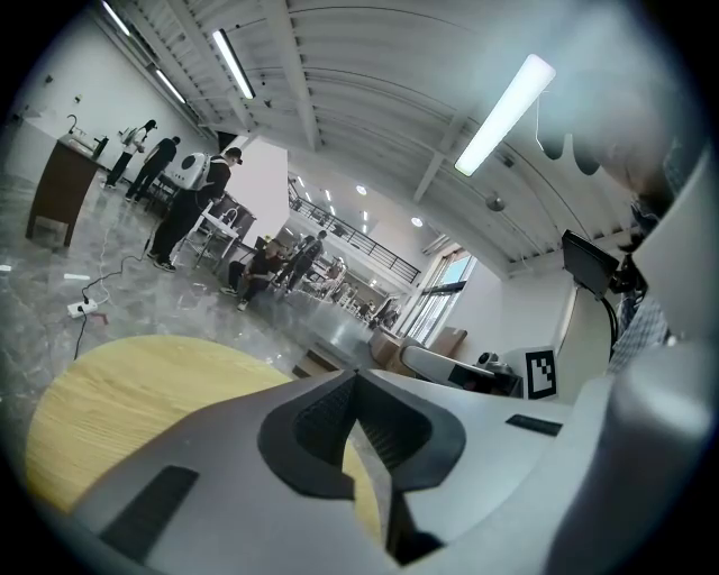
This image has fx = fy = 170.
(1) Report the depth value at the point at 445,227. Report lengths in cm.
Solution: 223.2 cm
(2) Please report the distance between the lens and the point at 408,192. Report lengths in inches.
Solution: 88.3 in
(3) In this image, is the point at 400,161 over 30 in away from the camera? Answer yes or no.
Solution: Yes
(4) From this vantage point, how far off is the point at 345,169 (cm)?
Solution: 229.9 cm
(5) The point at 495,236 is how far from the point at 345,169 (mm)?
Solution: 2439 mm
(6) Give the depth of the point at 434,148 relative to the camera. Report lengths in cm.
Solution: 127.8 cm
